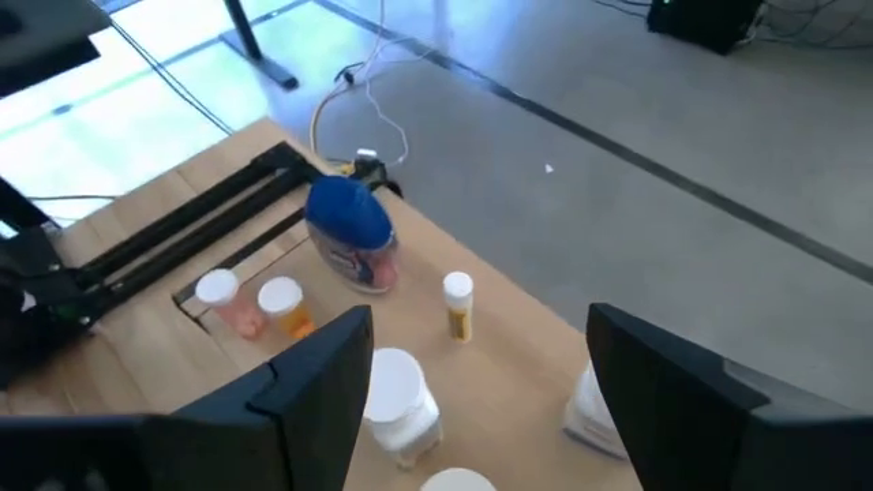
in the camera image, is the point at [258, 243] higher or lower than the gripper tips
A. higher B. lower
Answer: A
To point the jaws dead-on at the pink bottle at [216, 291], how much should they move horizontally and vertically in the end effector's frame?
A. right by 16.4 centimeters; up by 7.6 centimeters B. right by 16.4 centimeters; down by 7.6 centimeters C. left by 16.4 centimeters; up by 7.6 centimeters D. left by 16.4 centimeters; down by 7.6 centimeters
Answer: D
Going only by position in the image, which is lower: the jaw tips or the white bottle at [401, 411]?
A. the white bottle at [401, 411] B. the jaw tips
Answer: A
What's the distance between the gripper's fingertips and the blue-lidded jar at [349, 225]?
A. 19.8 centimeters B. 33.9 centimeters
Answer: A
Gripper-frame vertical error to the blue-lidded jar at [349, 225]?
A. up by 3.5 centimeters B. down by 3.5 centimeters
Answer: B
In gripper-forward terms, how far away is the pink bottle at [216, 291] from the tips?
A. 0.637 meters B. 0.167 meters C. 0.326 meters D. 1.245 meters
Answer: B
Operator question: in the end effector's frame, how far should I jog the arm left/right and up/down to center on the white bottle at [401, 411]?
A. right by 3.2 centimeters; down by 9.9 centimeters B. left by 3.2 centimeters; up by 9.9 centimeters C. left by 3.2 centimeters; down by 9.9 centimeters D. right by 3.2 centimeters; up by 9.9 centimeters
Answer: C
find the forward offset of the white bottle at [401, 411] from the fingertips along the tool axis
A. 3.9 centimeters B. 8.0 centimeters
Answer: B
